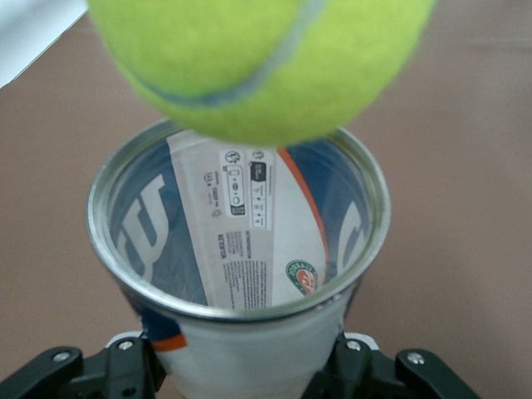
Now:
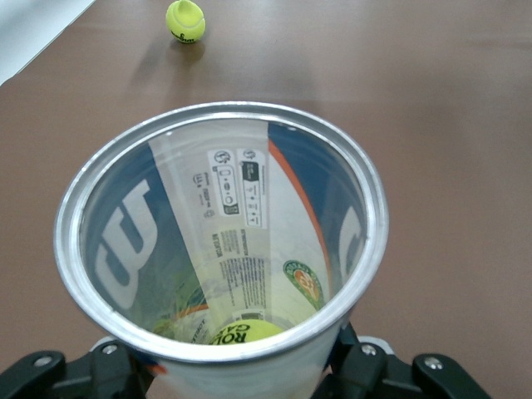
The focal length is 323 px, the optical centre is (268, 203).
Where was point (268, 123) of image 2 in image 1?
moved
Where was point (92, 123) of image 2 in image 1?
[89, 129]
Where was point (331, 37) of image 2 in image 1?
hidden
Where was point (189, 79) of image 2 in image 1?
hidden
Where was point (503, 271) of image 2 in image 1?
[498, 277]
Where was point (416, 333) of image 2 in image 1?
[411, 341]
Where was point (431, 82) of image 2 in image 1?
[427, 86]
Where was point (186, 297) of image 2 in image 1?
moved
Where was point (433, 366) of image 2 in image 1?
on the gripper
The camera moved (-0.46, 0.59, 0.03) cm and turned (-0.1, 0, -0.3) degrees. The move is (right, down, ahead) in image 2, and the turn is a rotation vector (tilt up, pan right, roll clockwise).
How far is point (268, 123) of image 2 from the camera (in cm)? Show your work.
In image 1: it moved, so can't triangulate
Estimated depth ≈ 13.6 cm
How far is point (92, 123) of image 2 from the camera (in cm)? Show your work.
In image 1: (89, 129)
Lens distortion: small
With the camera's turn undone = (89, 129) rotated by (0.1, 0, 0.3) degrees = (89, 127)
Shift in y = 127 − 123 = 4 px, too small to triangulate
Estimated depth ≈ 42.5 cm
